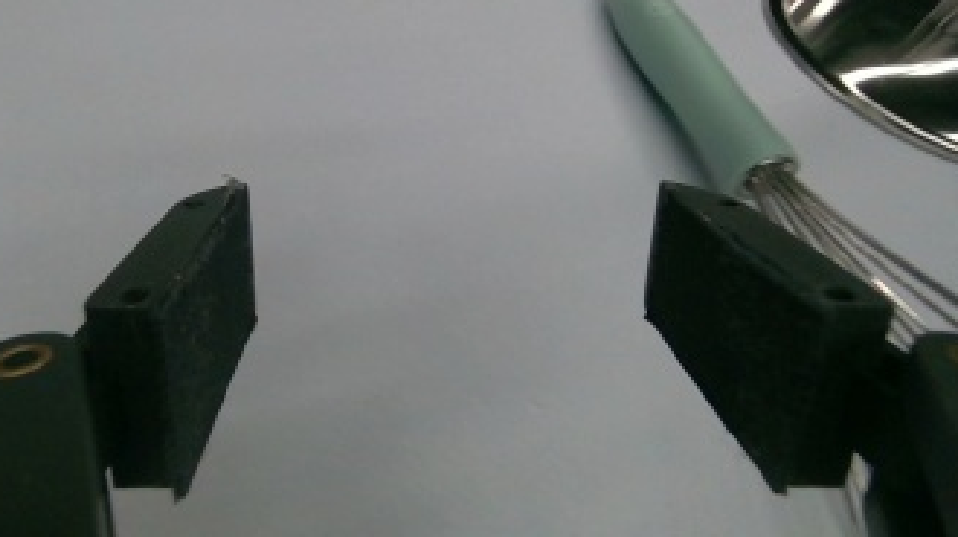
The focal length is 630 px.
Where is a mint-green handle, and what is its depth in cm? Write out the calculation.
Pixel: (738, 140)
Edge pixels: (663, 96), (719, 59)
Size in the image = √((719 - 663)² + (96 - 59)²) = 67 px
Physical size ≈ 2.3 cm
Depth = focal length · physical size / size in the image = 630 · 2.3 / 67 = 21.6 cm
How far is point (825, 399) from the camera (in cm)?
6.8
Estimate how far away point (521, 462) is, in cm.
14.9
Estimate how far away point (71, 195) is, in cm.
17.3
